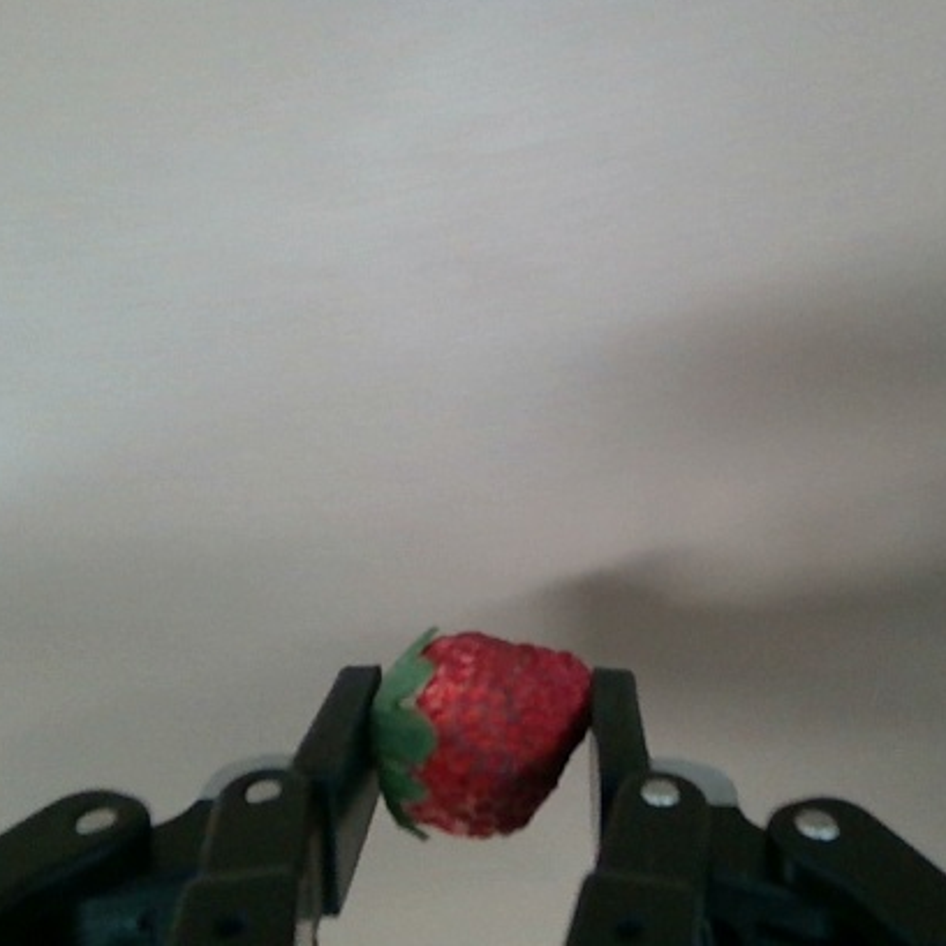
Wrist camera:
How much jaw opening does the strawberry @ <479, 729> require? roughly 0.032 metres
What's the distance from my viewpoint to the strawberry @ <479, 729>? roughly 0.132 metres
